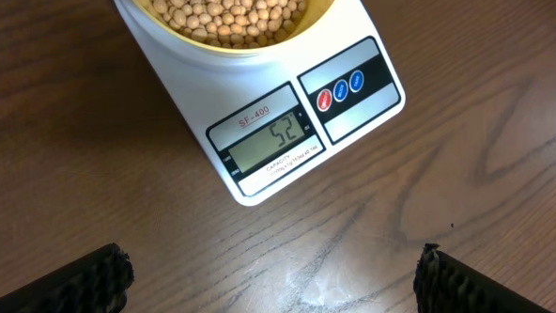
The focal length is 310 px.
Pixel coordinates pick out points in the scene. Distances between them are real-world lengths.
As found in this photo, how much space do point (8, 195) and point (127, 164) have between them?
0.075 meters

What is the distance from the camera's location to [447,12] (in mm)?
264

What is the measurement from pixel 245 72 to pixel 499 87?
0.758ft

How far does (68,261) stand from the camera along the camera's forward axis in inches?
7.89

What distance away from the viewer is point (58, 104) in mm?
202

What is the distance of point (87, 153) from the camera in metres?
0.205

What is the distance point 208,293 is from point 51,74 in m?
0.185

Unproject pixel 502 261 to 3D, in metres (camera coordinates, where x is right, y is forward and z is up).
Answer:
(0.200, 0.268, -0.094)

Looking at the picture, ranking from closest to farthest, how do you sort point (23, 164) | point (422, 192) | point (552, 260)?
point (23, 164)
point (422, 192)
point (552, 260)

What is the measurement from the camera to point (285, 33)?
0.645ft

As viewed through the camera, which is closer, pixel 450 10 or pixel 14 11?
pixel 14 11

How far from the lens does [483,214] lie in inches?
10.45

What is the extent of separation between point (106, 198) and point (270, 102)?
130 millimetres

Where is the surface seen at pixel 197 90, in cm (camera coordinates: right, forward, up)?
(-5.2, 19.7, 4.2)

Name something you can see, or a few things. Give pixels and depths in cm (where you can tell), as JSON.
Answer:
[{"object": "bowl", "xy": [162, 32]}, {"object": "scale", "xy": [350, 112], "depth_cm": 22.5}]

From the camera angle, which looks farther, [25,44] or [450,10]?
[450,10]

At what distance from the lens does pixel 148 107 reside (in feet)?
0.700

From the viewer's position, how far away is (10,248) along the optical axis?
19.4 cm
